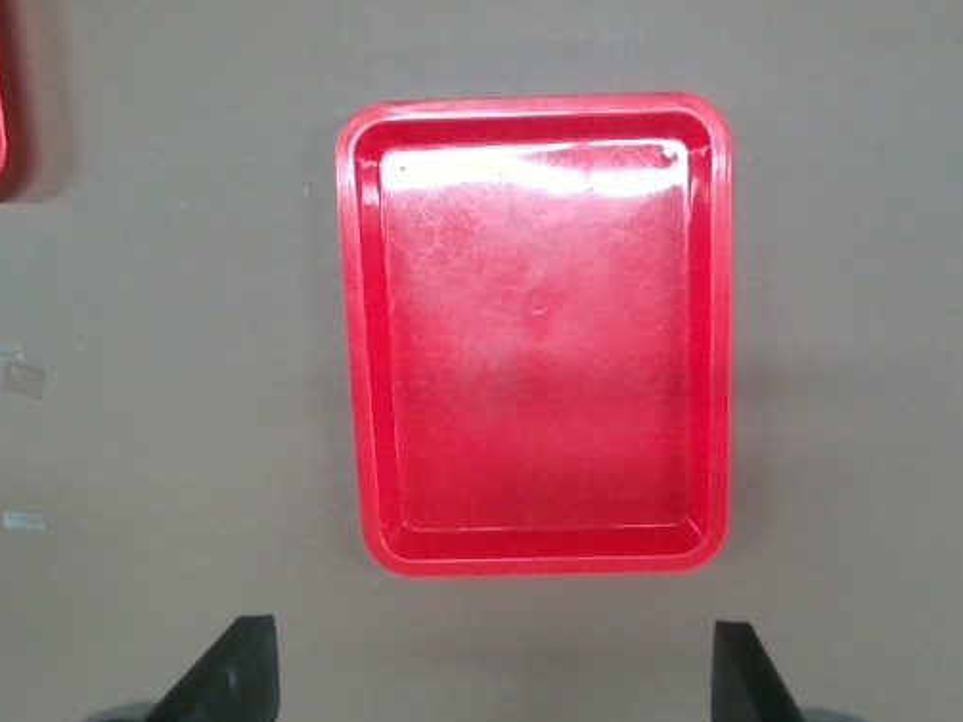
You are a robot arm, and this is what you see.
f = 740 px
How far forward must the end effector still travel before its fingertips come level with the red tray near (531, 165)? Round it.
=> 0.38 m.
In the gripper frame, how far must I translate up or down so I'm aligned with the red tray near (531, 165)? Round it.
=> Up 0.16 m.
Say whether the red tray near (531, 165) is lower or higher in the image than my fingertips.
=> Higher.
